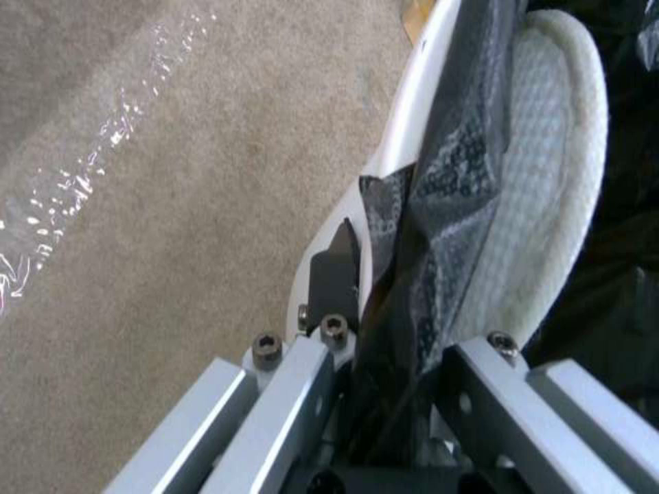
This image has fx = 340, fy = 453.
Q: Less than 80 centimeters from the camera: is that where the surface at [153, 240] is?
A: Yes.
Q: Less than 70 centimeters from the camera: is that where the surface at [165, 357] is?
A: Yes.
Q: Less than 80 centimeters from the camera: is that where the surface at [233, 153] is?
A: Yes.
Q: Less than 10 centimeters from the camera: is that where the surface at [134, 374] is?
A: No.
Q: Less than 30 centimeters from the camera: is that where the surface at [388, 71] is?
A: No.
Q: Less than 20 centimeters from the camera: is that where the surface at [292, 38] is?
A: No.
